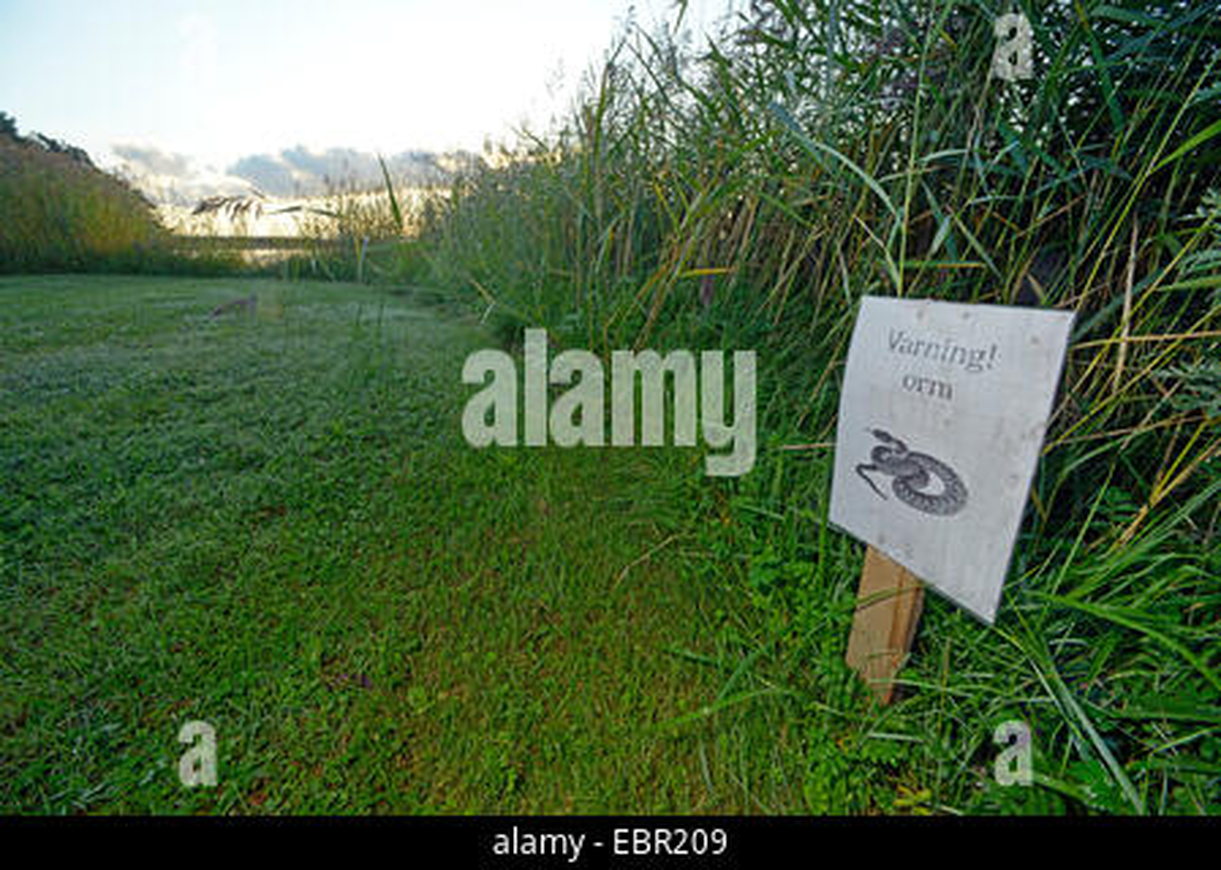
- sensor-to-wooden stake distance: 50.5 centimetres
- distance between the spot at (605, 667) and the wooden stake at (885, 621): 25.3 centimetres
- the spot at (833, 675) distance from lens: 52.3 centimetres
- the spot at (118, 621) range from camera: 56.7 centimetres
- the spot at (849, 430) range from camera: 52.1 centimetres
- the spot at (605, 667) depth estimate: 56.4 centimetres
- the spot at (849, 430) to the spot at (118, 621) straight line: 70.2 centimetres
